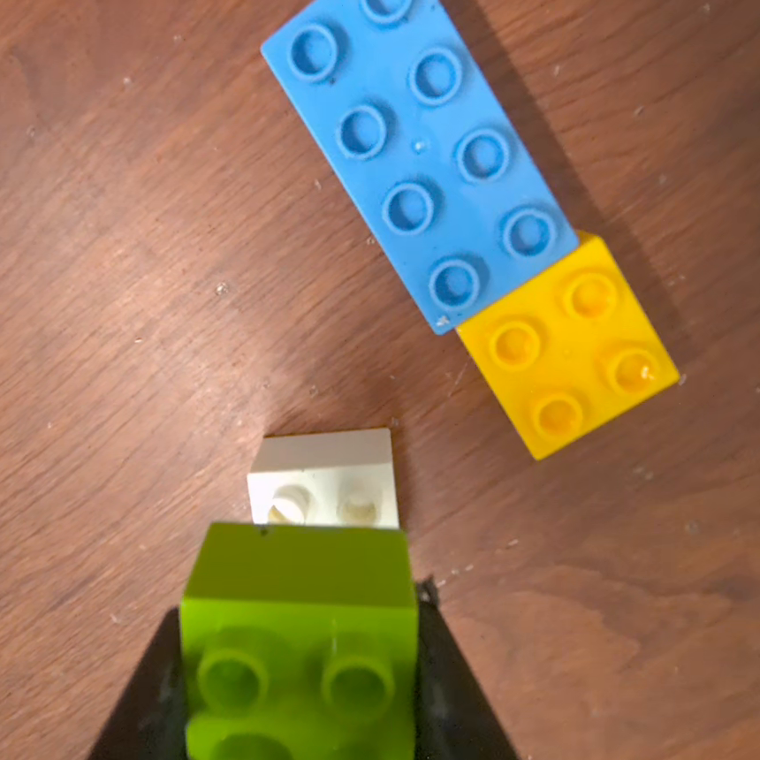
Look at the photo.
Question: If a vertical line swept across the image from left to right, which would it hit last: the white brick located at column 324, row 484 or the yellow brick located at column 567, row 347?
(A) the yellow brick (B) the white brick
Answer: (A) the yellow brick

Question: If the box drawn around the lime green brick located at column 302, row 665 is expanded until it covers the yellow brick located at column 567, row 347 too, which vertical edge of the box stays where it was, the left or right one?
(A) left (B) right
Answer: (A) left

